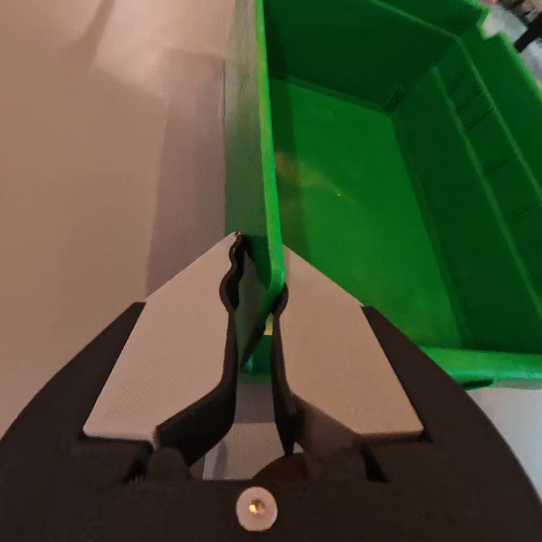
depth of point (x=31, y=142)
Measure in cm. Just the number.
19.6
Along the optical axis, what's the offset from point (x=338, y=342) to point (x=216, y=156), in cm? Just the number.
16.2
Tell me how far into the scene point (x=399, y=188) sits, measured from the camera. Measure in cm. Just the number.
29.2
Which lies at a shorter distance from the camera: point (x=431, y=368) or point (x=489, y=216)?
point (x=431, y=368)
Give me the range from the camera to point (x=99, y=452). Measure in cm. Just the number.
5.9
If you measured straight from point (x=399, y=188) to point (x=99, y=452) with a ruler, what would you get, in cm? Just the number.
28.7
